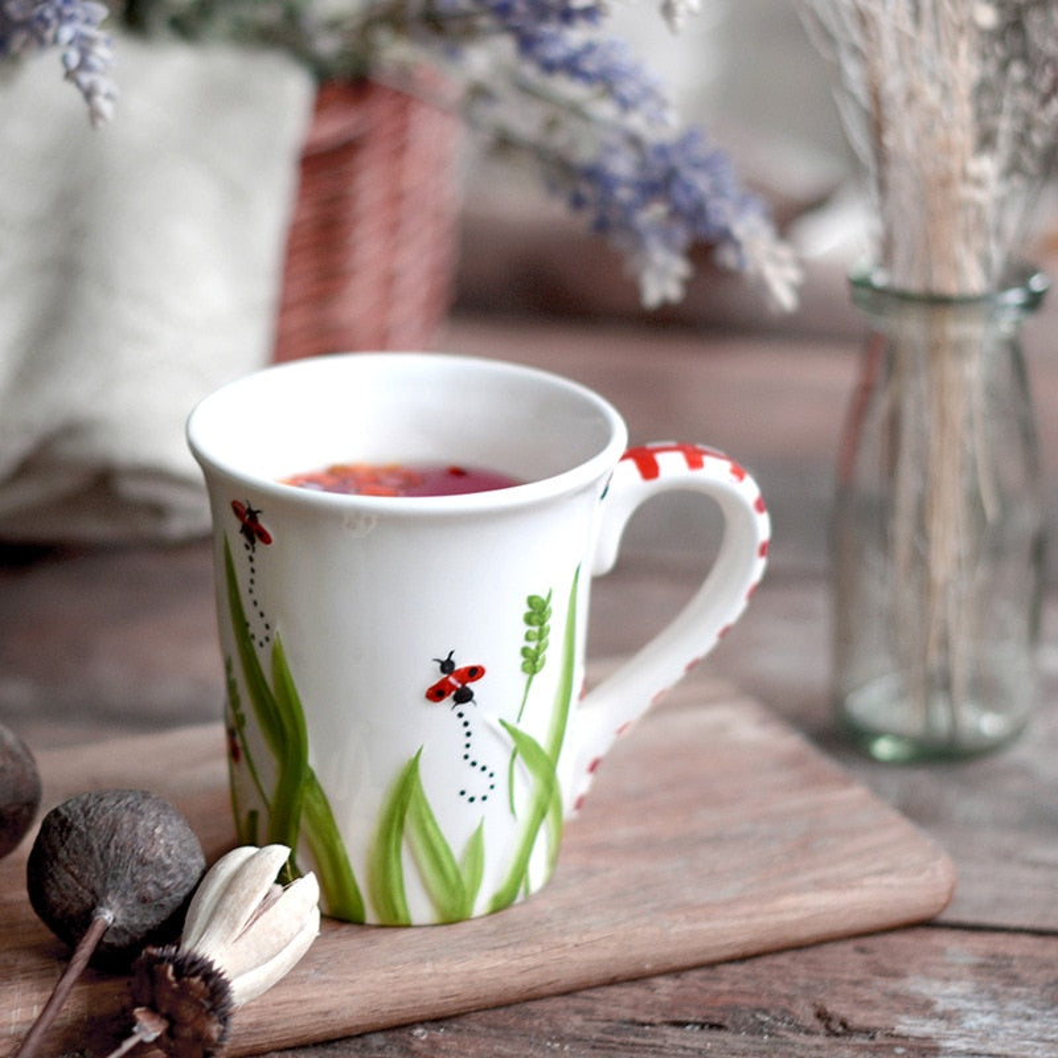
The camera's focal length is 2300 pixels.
I'm wondering whether the dried poppy seed pod at 114,870 is less wide than 1.5 centimetres. No.
I'm wondering whether the glass vase is less wide than 4 centimetres. No.
I'm wondering whether the white ceramic mug is less wide than 5.3 centimetres. No.
Okay, the mug rim versus the glass vase: which one's closer to the camera? Reply in plain English. The mug rim is in front.
What depth does the camera see the dried poppy seed pod at 114,870 at? Reply in plain English. Depth: 48.7 centimetres.
Tell me how long the glass vase is, end to end. Reply in plain English. 12.5 centimetres, roughly.
Quick one: the wicker basket or the white ceramic mug, which is farther out from the camera? Reply in plain English. The wicker basket is deeper.
If you measured the mug rim with a tape, what would you get along its longest side? Reply in plain English. I'd say 9.4 centimetres.
